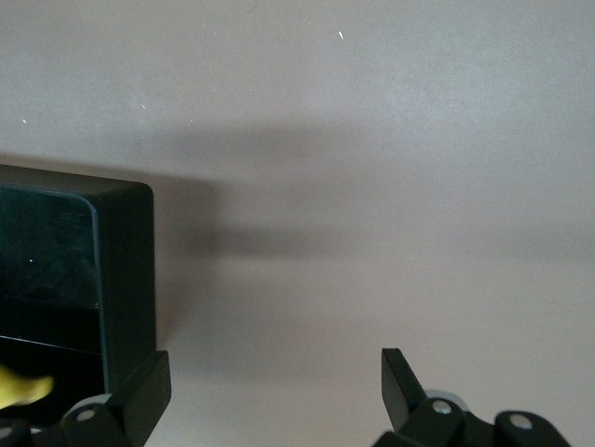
What planar move lines the claw up with the curved yellow banana, no forward motion? Write numbers in words. twenty-four centimetres left; eleven centimetres down
Moving forward 20 centimetres along where it's aimed, does the hand stay short of the curved yellow banana? no
